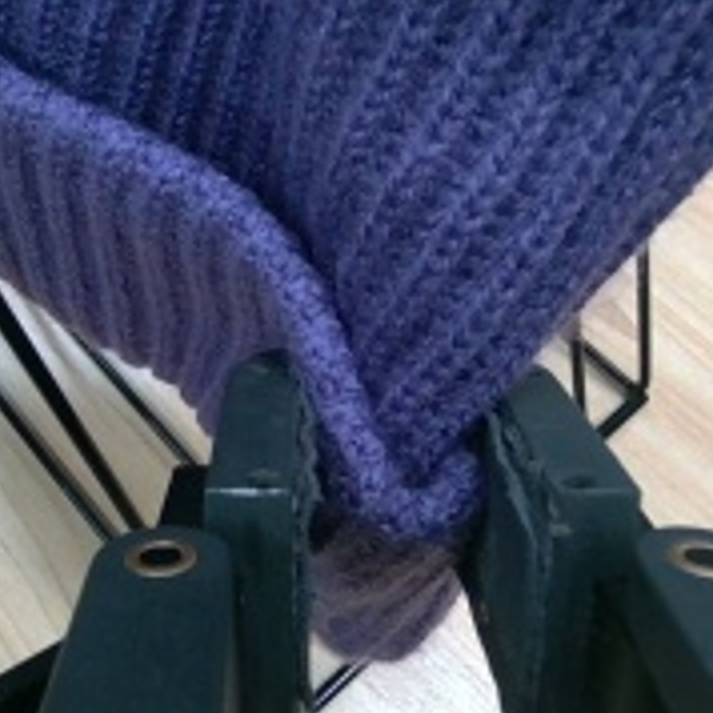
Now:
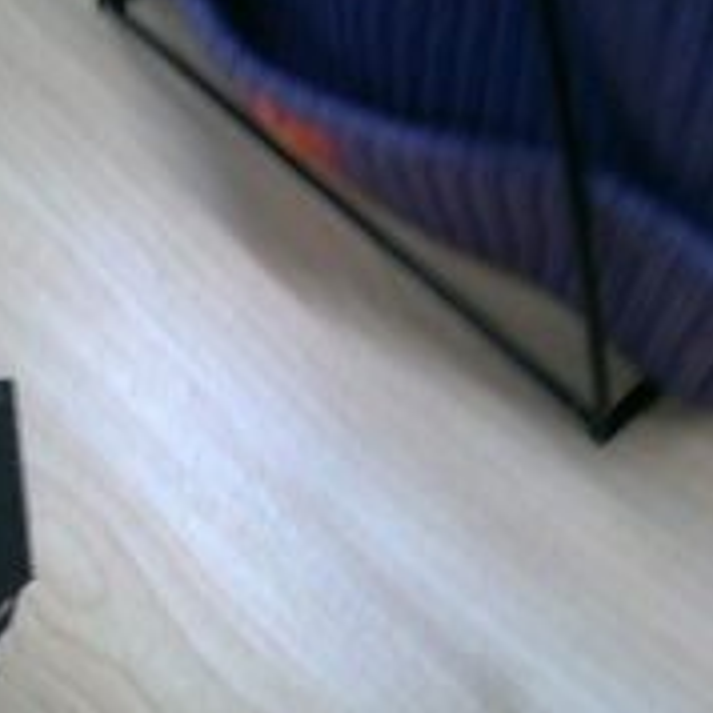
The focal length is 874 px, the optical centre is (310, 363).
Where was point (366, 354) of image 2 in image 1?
hidden
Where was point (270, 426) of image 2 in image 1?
out of view
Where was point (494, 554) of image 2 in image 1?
out of view
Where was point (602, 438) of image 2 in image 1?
out of view
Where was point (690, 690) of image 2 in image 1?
out of view
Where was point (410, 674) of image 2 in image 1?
out of view
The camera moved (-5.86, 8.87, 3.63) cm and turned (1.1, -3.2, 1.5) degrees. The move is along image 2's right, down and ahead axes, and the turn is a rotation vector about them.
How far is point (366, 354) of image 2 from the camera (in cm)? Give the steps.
Match in image 1: hidden, so can't triangulate
Estimated depth ≈ 20.3 cm
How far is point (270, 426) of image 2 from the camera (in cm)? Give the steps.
Match in image 1: out of view, so can't triangulate
Estimated depth ≈ 19.5 cm
